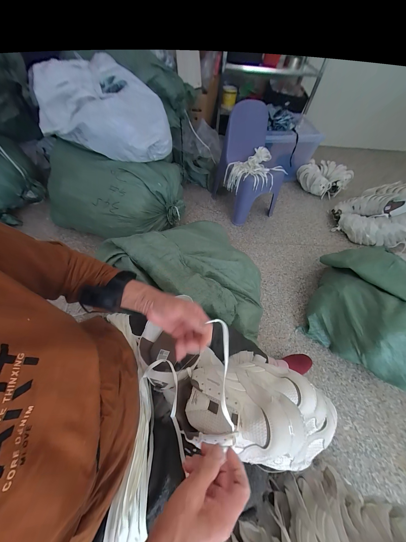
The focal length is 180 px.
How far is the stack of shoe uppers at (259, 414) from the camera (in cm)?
33.5
